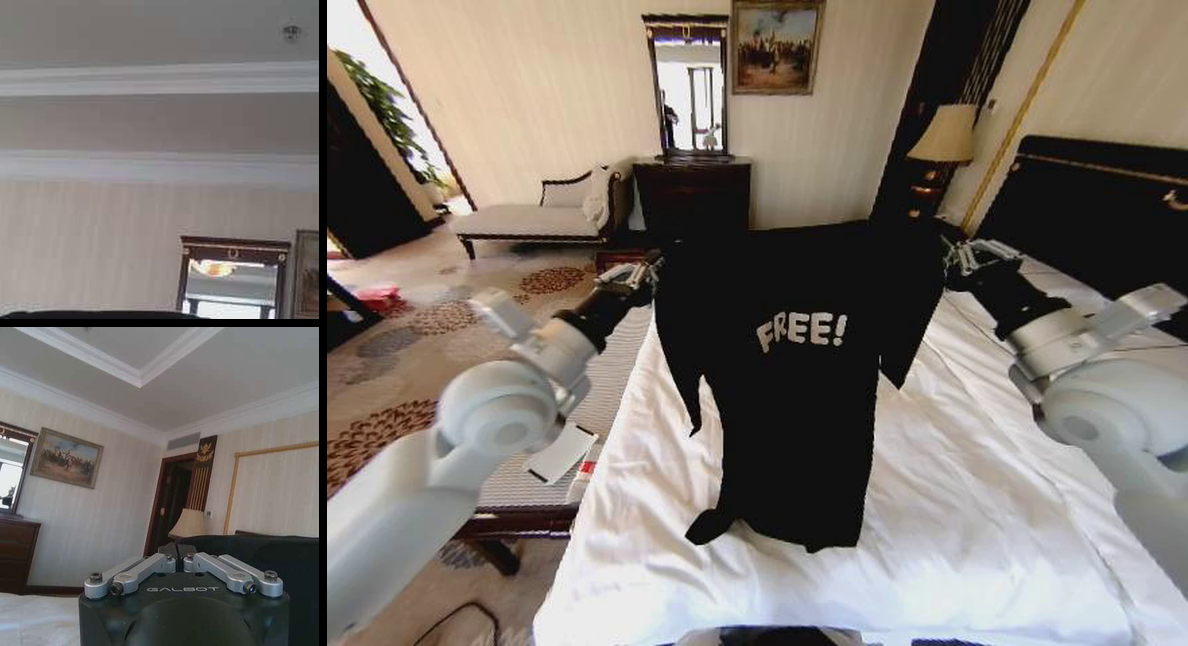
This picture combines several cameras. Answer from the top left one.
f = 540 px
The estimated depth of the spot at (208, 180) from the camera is 12.5 feet.
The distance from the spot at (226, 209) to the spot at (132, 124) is 2.9 feet.
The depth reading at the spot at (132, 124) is 11.5 feet.
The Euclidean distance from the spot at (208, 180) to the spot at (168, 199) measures 1.0 feet.
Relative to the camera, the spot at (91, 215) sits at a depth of 13.1 feet.
